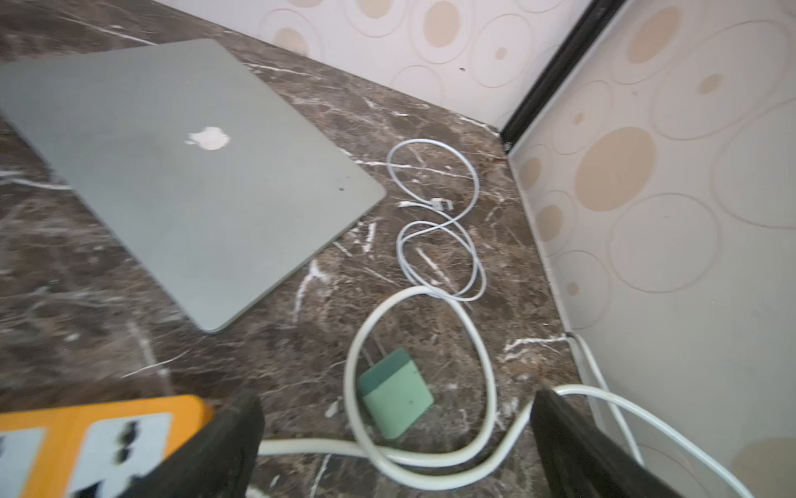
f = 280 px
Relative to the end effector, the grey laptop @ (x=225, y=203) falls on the left.
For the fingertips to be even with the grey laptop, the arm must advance 7 in.
